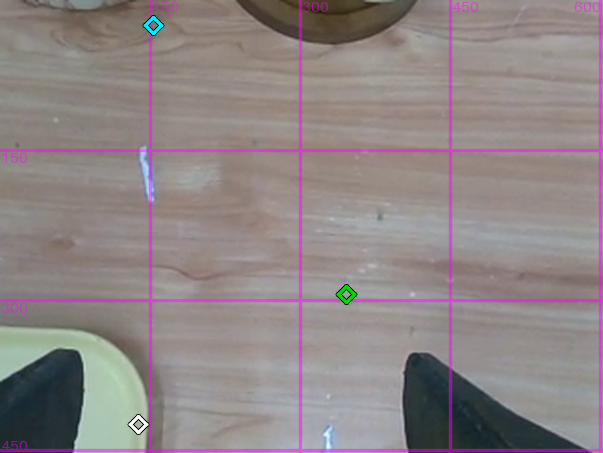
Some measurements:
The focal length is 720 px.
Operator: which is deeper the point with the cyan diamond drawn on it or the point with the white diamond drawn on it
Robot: The point with the cyan diamond drawn on it
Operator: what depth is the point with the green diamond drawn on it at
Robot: 12.7 inches
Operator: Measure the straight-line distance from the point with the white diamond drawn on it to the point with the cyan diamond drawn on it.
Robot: 7.2 inches
